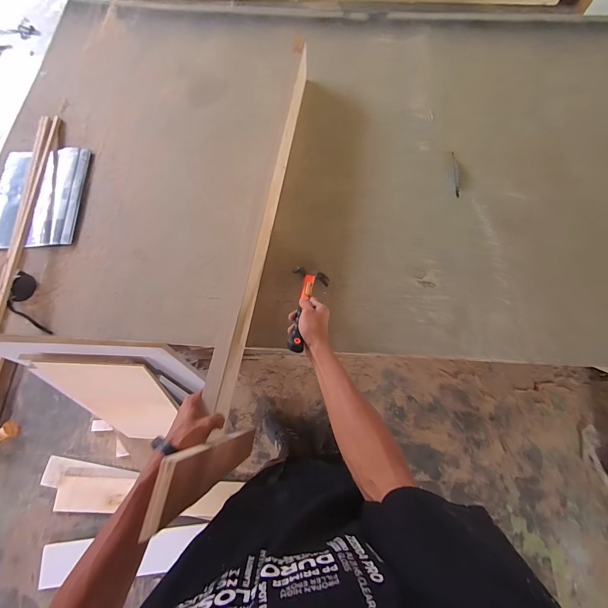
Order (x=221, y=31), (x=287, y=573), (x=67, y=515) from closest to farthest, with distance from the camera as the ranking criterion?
(x=287, y=573)
(x=221, y=31)
(x=67, y=515)

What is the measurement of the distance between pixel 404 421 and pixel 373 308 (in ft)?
3.058

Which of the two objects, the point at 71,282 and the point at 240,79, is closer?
the point at 71,282

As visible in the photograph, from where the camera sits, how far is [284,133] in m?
0.768

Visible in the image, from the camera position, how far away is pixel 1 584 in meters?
1.207

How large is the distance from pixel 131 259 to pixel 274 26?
0.940 meters

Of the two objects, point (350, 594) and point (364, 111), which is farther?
point (364, 111)

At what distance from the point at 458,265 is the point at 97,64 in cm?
128.9

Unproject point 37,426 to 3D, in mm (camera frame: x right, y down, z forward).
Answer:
(-1246, 572, 1401)

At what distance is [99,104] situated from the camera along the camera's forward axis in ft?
3.059

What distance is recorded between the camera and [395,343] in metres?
0.689

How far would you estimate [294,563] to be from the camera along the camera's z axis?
0.271 m

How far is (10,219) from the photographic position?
2.689ft

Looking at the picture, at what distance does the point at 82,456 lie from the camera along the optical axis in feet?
4.430

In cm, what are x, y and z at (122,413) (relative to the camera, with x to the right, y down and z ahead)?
(-82.6, 49.9, 136.0)

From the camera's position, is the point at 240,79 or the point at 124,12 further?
the point at 124,12

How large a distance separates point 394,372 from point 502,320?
0.791 m

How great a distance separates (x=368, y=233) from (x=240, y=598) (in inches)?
29.58

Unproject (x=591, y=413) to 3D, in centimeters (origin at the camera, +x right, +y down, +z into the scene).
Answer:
(134.0, 51.0, 139.7)

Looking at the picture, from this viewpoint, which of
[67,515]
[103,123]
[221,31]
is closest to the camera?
[103,123]

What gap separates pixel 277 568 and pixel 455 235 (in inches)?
30.56

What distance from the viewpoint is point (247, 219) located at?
681mm

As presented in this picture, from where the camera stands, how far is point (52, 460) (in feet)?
4.391
